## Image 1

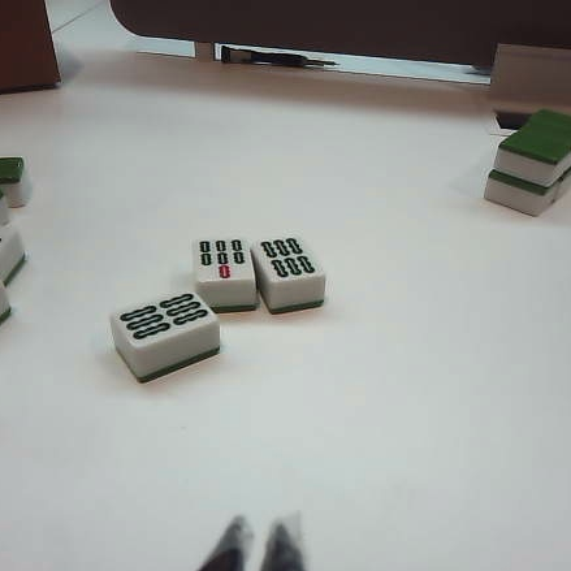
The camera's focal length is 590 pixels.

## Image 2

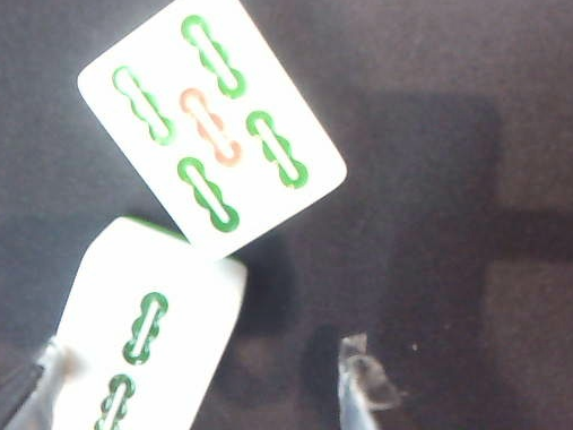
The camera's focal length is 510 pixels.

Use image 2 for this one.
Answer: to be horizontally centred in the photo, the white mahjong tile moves right.
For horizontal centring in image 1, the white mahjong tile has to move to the right.
